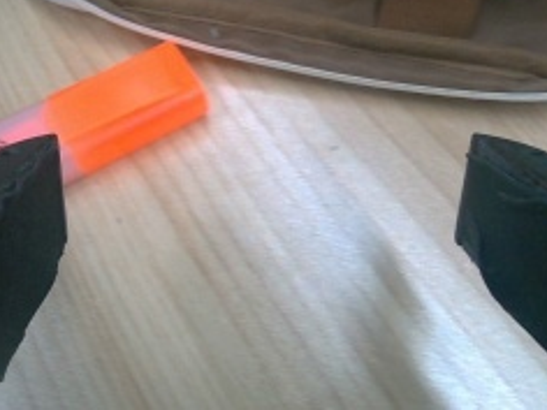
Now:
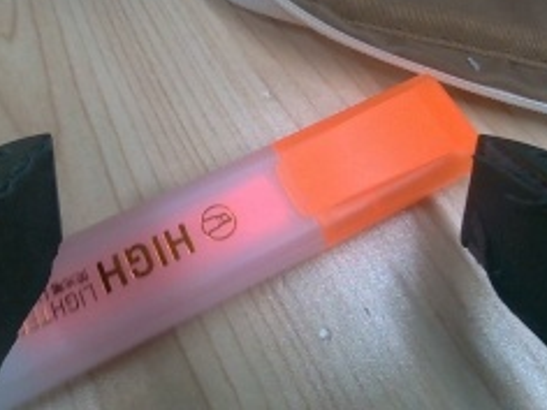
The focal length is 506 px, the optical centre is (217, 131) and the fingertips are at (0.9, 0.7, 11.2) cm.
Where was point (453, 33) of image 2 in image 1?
[202, 11]
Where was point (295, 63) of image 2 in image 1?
[88, 43]
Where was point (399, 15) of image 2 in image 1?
out of view
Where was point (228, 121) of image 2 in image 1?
[31, 89]
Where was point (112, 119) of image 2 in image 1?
out of view
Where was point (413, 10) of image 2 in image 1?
out of view
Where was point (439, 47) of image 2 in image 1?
[193, 22]
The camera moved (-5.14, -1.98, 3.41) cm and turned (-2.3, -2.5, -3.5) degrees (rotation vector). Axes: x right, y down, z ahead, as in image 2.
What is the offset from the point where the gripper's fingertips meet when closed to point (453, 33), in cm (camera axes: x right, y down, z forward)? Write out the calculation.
In image 1: (202, 11)
Lens distortion: small
Corrected for the turn = (202, 11) rotated by (2.3, 2.5, 3.5) degrees = (232, -11)
Parallax in x = 232 - 453 = -221 px
Pixels from centre = 232 - 217 = 15 px
Depth = (focal length × move right - pixels from centre × move ahead) / parallax = (506 × (-5.14) - 15 × 3.41) / (-221) = (-2600.84 - 51.15) / (-221) = -2651.99 / (-221) = 12.0 cm
Right of the camera = (x - centre x) × depth / focal length = (453 - 217) × 12.0 / 506 = 5.6 cm
Down from the camera = (y - centre y) × depth / focal length = (33 - 131) × 12.0 / 506 = -2.3 cm
Offset = (right, down, depth) - fingertips = (5.6, -2.3, 12.0) - (0.9, 0.7, 11.2) = (4.7, -3.0, 0.8) cm
Would closing now pinch that exact spot? no
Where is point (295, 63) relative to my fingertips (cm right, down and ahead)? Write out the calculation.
In image 1: (88, 43)
Lens distortion: small
Corrected for the turn = (88, 43) rotated by (2.3, 2.5, 3.5) degrees = (117, 16)
Parallax in x = 117 - 295 = -178 px
Pixels from centre = 117 - 217 = -100 px
Depth = (focal length × move right - pixels from centre × move ahead) / parallax = (506 × (-5.14) - (-100) × 3.41) / (-178) = (-2600.84 - (-341)) / (-178) = -2259.84 / (-178) = 12.7 cm
Right of the camera = (x - centre x) × depth / focal length = (295 - 217) × 12.7 / 506 = 2.0 cm
Down from the camera = (y - centre y) × depth / focal length = (63 - 131) × 12.7 / 506 = -1.7 cm
Offset = (right, down, depth) - fingertips = (2.0, -1.7, 12.7) - (0.9, 0.7, 11.2) = (1.1, -2.4, 1.5) cm
Would closing now pinch that exact spot? no
